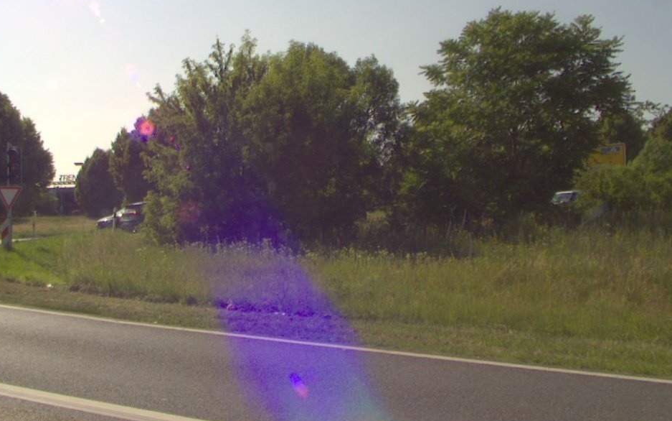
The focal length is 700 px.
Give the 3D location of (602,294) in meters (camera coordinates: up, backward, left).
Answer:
(-1.26, -12.07, -4.12)

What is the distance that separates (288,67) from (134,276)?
36.3 ft

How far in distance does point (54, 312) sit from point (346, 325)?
4.42 m

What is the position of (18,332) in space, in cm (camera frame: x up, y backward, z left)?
(-151, -844, 402)

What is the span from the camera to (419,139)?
33.1 metres

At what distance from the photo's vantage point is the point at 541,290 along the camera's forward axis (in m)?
12.4

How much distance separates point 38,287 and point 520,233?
16.5m

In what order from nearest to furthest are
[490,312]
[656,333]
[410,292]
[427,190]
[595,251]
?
[656,333] < [490,312] < [410,292] < [595,251] < [427,190]

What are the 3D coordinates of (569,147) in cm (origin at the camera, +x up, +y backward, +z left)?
(252, -3134, -947)

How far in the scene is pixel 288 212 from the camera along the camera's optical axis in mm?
22543

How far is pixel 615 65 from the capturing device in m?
33.0

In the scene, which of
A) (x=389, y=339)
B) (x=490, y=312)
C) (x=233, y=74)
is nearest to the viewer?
(x=389, y=339)

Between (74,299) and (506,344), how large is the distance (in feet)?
23.0

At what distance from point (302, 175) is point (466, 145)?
9583 mm

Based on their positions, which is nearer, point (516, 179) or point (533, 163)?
point (516, 179)

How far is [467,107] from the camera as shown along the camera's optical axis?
1252 inches

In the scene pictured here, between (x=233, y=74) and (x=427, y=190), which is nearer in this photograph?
(x=233, y=74)

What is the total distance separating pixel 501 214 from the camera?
1166 inches

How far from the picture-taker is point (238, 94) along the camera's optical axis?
86.0 ft

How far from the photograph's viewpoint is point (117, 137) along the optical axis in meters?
52.9

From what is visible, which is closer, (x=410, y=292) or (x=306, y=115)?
(x=410, y=292)

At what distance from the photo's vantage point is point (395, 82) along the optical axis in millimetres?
31736

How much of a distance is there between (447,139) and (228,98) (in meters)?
9.84
